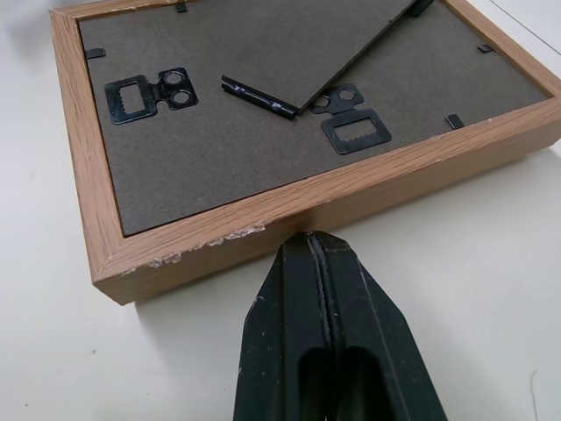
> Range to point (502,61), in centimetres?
It's about 14.0 centimetres away.
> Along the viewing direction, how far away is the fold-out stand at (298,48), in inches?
About 5.1 inches from the camera.
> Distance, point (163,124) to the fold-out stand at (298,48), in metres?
My estimate is 0.060 metres.
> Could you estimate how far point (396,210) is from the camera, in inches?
About 5.0 inches.
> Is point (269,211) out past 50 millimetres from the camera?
Yep.
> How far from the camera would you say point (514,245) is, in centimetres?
That's 12.3 centimetres.
